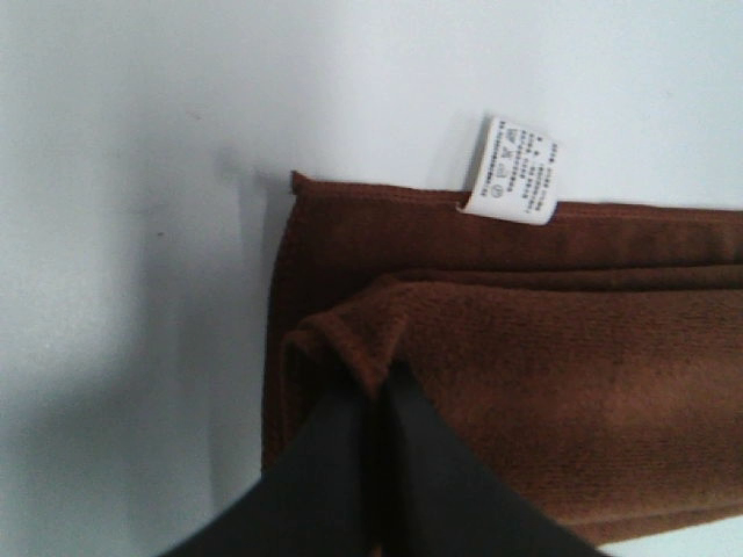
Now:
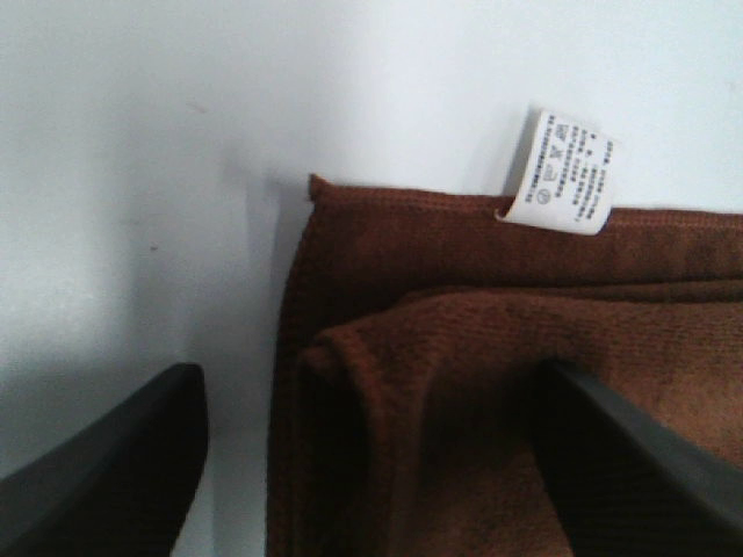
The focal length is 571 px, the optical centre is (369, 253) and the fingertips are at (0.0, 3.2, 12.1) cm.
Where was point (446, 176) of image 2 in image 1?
[412, 171]
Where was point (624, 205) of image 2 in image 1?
[570, 199]
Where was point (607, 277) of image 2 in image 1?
[559, 263]
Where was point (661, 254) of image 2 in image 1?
[606, 243]
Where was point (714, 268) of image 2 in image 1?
[656, 256]
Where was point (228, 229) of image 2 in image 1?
[222, 219]
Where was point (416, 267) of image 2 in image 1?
[387, 252]
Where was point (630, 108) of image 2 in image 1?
[577, 113]
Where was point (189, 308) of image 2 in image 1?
[190, 291]
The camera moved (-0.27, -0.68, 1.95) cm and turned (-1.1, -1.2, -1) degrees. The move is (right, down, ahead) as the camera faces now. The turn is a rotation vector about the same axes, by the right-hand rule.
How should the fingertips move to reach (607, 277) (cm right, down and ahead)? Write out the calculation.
Match in image 1: (559, 263)
Lens distortion: small
Without the rotation = (559, 263) rotated by (1.1, 1.2, 1) degrees = (572, 256)
Shift in x = 572 - 607 = -35 px
Pixels from centre = 572 - 369 = 203 px
Depth = (focal length * move right - pixels from centre * move ahead) / shift = (571 * (-0.27) - 203 * 1.95) / (-35) = (-154.17 - 395.85) / (-35) = -550.02 / (-35) = 15.7 cm
Right of the camera = (x - centre x) * depth / focal length = (607 - 369) * 15.7 / 571 = 6.5 cm
Down from the camera = (y - centre y) * depth / focal length = (277 - 253) * 15.7 / 571 = 0.7 cm
From the fingertips = (right, down, depth) - fingertips = (6.5, 0.7, 15.7) - (0.0, 3.2, 12.1) = (6.5, -2.5, 3.6) cm
Is that point where the fingertips would close? no
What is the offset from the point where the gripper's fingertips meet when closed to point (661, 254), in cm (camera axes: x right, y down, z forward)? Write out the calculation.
Match in image 1: (606, 243)
Lens distortion: small
Without the rotation = (606, 243) rotated by (1.1, 1.2, 1) degrees = (620, 236)
Shift in x = 620 - 661 = -41 px
Pixels from centre = 620 - 369 = 251 px
Depth = (focal length * move right - pixels from centre * move ahead) / shift = (571 * (-0.27) - 251 * 1.95) / (-41) = (-154.17 - 489.45) / (-41) = -643.62 / (-41) = 15.7 cm
Right of the camera = (x - centre x) * depth / focal length = (661 - 369) * 15.7 / 571 = 8.0 cm
Down from the camera = (y - centre y) * depth / focal length = (254 - 253) * 15.7 / 571 = 0.0 cm
From the fingertips = (right, down, depth) - fingertips = (8.0, 0.0, 15.7) - (0.0, 3.2, 12.1) = (8.0, -3.2, 3.6) cm
Is that point where the fingertips would close? no
